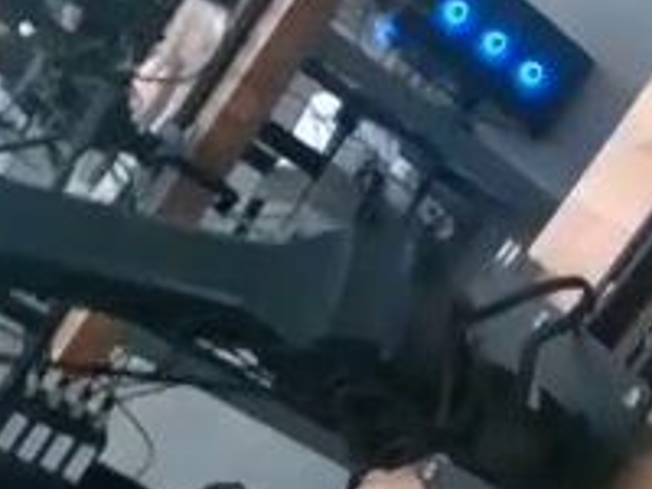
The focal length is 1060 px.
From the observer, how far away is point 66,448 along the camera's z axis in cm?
197.0

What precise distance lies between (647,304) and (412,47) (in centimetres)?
227.7

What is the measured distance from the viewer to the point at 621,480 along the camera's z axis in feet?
1.600

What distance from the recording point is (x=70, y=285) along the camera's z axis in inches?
18.67

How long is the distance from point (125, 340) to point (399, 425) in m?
1.412

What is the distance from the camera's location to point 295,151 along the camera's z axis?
130.98 inches

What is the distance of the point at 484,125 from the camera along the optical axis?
9.176 feet

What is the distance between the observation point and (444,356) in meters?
0.463

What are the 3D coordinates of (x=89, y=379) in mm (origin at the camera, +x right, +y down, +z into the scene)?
(-426, 250, 1951)

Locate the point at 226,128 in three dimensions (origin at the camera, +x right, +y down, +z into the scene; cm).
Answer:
(-16.0, -18.7, 180.3)

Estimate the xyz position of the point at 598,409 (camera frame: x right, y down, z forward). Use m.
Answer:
(0.130, 0.079, 0.490)

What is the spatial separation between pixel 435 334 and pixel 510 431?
6.4 cm

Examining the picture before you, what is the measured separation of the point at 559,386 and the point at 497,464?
0.176ft

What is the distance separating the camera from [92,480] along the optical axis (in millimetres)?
2074

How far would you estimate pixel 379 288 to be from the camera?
46.6 cm

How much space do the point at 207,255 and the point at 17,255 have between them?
0.261 ft

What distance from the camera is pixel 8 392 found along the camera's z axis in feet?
6.406
